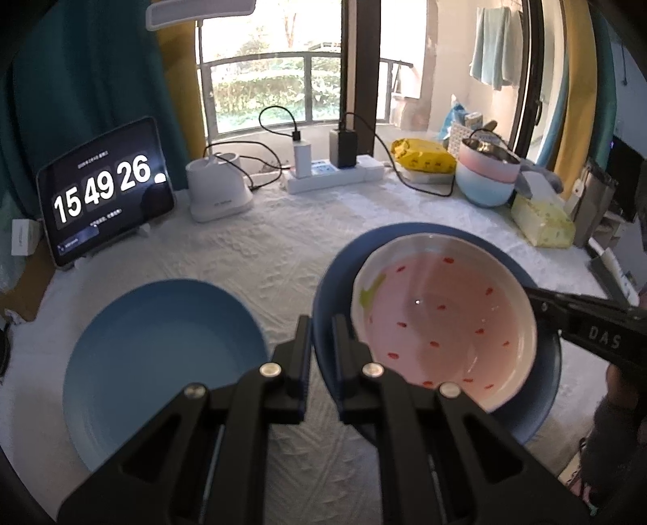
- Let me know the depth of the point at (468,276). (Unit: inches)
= 6.2
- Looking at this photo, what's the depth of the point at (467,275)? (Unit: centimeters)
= 15.7
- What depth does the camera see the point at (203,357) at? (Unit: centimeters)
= 17.3
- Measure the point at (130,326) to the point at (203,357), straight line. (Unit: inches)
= 3.4
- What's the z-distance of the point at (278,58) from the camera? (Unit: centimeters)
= 133.7
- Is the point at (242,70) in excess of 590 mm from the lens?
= yes
